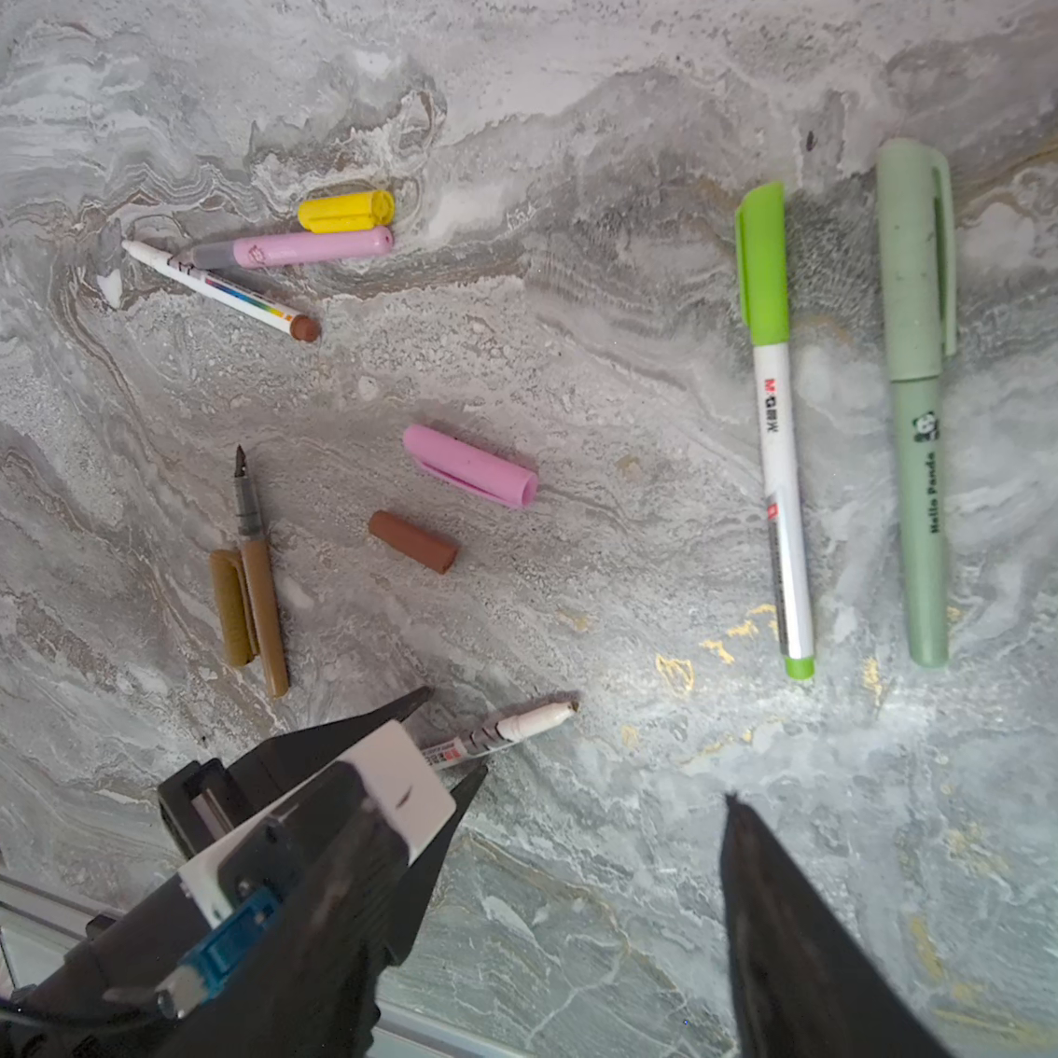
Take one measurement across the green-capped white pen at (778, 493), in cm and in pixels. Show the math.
Physical span ≈ 14.1 cm
Edge pixels: (757, 188), (792, 678)
Span in pixels = √((792 − 757)² + (678 − 188)²) = 491 px
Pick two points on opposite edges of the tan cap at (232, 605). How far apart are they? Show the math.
Physical span ≈ 5.9 cm
Edge pixels: (222, 549), (243, 666)
Span in pixels = √((243 − 222)² + (666 − 549)²) = 119 px
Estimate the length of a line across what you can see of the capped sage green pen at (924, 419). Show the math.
Physical span ≈ 13.6 cm
Edge pixels: (912, 140), (936, 667)
Span in pixels = √((936 − 912)² + (667 − 140)²) = 528 px
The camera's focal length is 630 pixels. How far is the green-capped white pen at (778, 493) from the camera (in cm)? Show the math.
Distance = focal length × physical span / span in pixels = 630 × 14.1 / 491 = 18.1 cm
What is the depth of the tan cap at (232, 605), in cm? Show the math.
Distance = focal length × physical span / span in pixels = 630 × 5.9 / 119 = 31.2 cm
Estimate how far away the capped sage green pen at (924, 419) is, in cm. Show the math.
Distance = focal length × physical span / span in pixels = 630 × 13.6 / 528 = 16.2 cm
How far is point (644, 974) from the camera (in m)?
0.265
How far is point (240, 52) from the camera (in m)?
0.265
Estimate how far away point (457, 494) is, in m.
0.260
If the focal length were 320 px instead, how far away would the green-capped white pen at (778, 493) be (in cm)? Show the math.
Distance = focal length × physical span / span in pixels = 320 × 14.1 / 491 = 9.2 cm
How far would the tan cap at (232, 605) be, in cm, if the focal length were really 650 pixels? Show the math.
Distance = focal length × physical span / span in pixels = 650 × 5.9 / 119 = 32.2 cm
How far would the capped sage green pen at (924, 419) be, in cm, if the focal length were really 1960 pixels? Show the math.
Distance = focal length × physical span / span in pixels = 1960 × 13.6 / 528 = 50.5 cm
